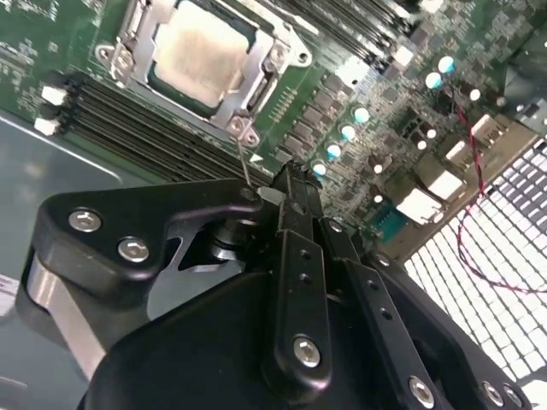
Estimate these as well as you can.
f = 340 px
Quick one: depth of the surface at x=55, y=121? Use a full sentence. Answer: The distance between the lens and the surface at x=55, y=121 is 19.4 centimeters.
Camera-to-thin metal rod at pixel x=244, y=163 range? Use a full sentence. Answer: The thin metal rod at pixel x=244, y=163 lies at roughly 21.4 centimeters from the camera.
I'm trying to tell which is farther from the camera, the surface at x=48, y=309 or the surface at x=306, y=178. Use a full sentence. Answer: Out of the surface at x=48, y=309 and the surface at x=306, y=178, the one further from the camera is the surface at x=306, y=178.
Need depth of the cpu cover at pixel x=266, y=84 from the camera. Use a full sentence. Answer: The distance from the camera to the cpu cover at pixel x=266, y=84 is 18.8 centimeters.
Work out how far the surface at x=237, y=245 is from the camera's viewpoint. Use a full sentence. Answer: From the viewpoint of this photo, the surface at x=237, y=245 is 10.9 centimeters away.
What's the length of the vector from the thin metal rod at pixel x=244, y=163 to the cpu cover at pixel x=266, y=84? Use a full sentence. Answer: Measured in 3D, the distance from the thin metal rod at pixel x=244, y=163 to the cpu cover at pixel x=266, y=84 is 5.1 centimeters.
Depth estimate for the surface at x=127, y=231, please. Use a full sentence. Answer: The z-distance from the camera to the surface at x=127, y=231 is 7.3 centimeters.
